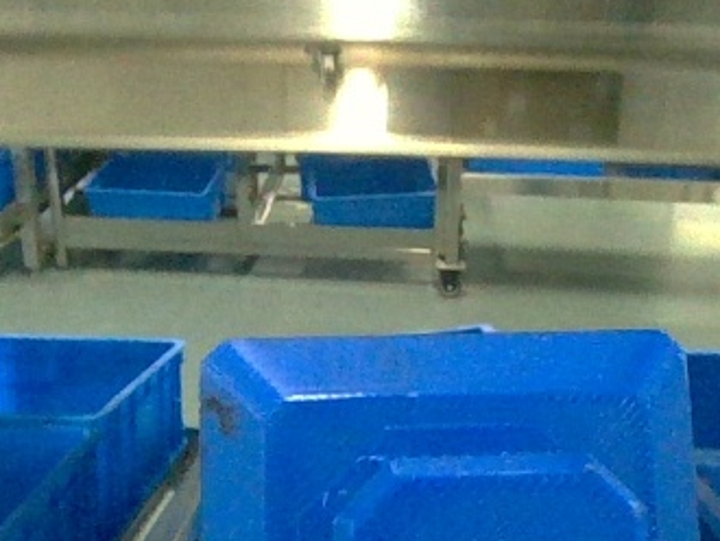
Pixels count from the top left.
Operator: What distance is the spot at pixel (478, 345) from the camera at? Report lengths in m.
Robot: 0.076 m or so.
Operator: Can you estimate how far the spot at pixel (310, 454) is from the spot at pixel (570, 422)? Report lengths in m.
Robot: Around 0.020 m, point to point.
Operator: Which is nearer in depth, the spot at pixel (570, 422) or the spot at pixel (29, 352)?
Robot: The spot at pixel (570, 422).
